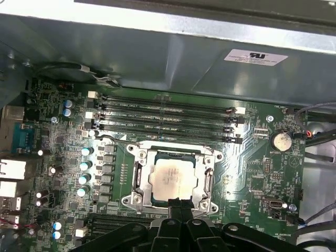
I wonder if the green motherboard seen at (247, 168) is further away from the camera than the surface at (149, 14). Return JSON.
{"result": true}
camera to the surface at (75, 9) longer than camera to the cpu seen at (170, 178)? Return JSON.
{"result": false}
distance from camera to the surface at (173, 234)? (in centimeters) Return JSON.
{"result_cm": 9.8}
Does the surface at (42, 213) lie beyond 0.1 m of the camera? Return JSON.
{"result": true}
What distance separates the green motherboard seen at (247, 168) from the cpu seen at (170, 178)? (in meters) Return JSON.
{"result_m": 0.086}
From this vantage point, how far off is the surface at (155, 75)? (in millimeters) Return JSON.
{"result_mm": 181}
